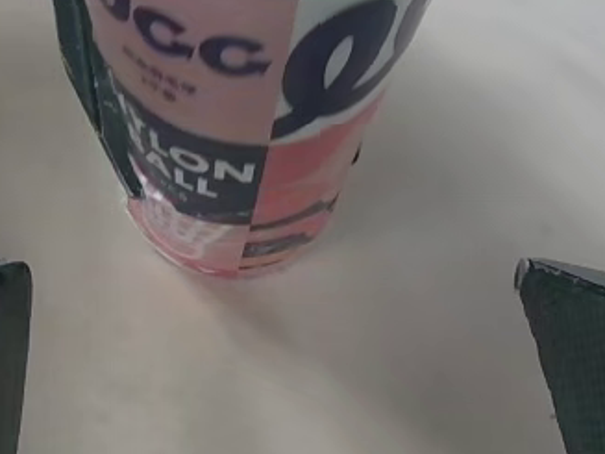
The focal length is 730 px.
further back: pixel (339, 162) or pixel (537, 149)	Pixel (537, 149)
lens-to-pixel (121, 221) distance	22.1 centimeters
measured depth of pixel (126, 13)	11.6 centimeters
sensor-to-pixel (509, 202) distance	24.8 centimeters
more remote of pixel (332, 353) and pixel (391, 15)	Pixel (332, 353)
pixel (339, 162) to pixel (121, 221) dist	8.8 centimeters
